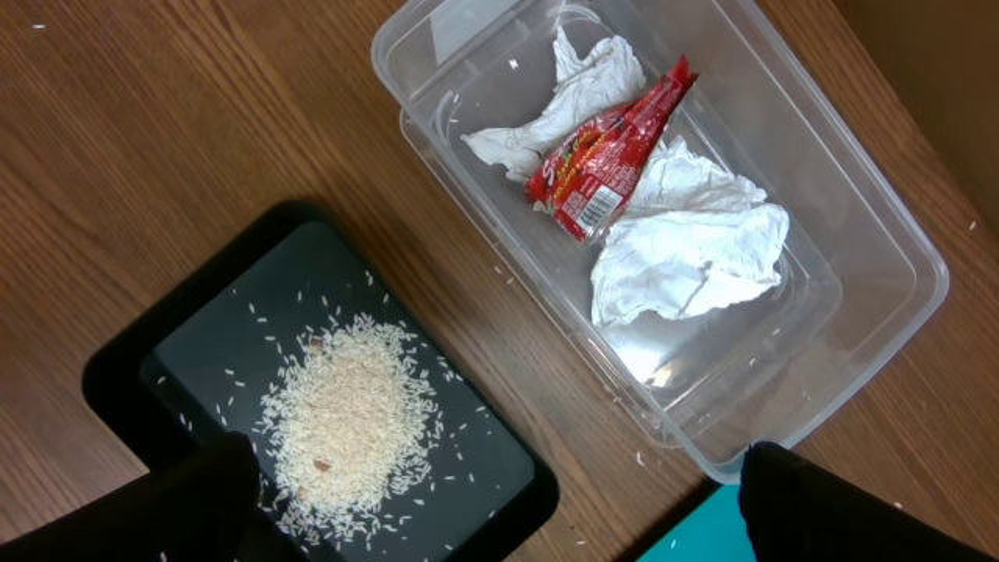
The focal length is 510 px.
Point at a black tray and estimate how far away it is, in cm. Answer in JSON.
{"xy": [158, 380], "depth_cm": 34.4}
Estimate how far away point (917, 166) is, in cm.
40.2
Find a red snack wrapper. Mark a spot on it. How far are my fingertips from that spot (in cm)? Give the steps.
Where the fingertips would meet: at (496, 462), depth ≈ 9.5 cm
Red snack wrapper: at (584, 181), depth ≈ 34.6 cm
Forward = object depth − fingertip depth = 34.6 − 9.5 = 25.1 cm
Right of the fingertips ≈ 5.7 cm
Down from the fingertips ≈ -10.3 cm
Distance = √(forward² + right² + down²) = √(25.1² + 5.7² + (-10.3)²) = 27.7 cm
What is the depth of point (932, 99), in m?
0.379
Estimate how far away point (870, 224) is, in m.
0.308
